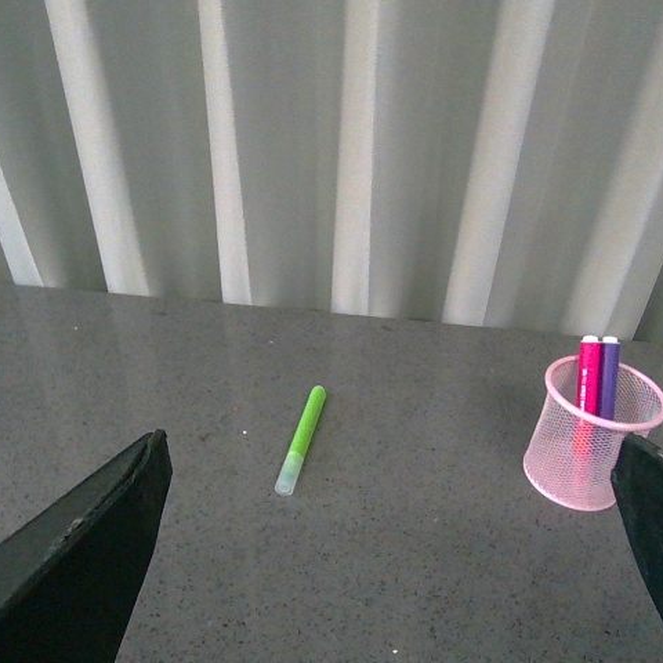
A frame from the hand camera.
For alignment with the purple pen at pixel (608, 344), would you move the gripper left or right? right
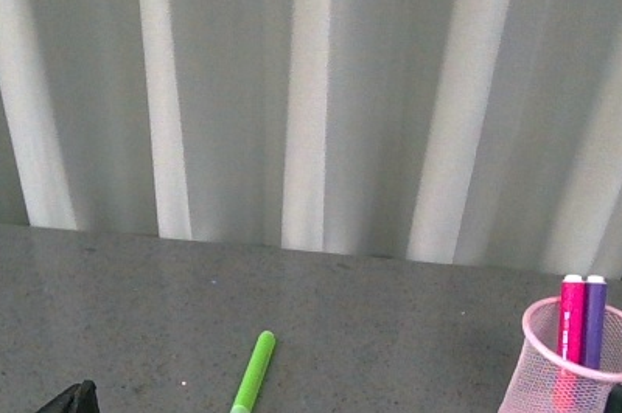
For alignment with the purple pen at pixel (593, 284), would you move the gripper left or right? right
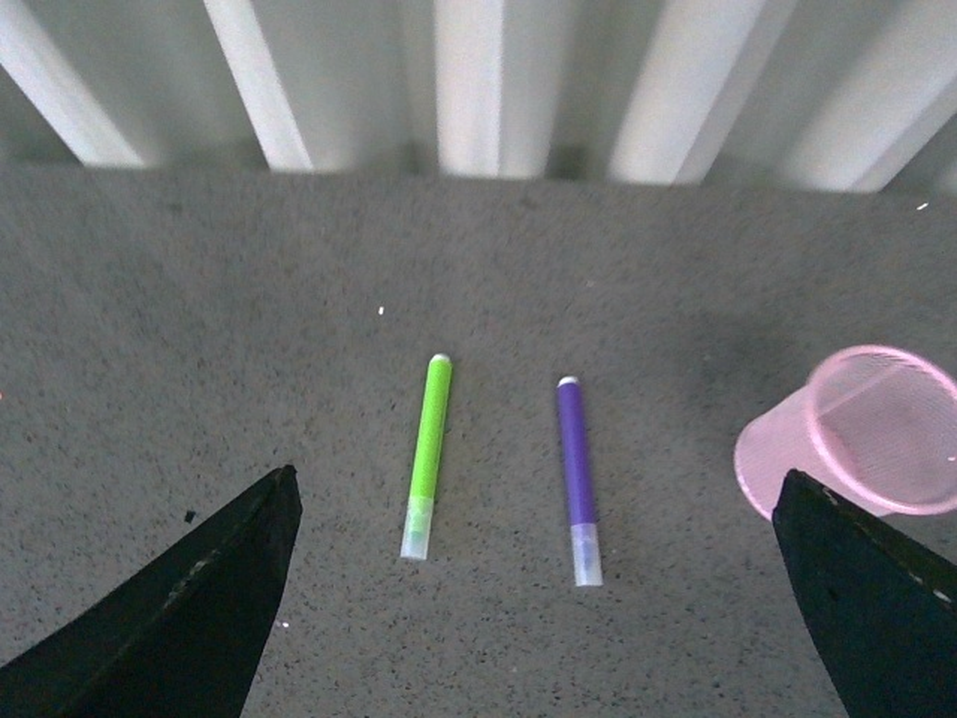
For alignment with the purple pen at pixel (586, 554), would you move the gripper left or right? right
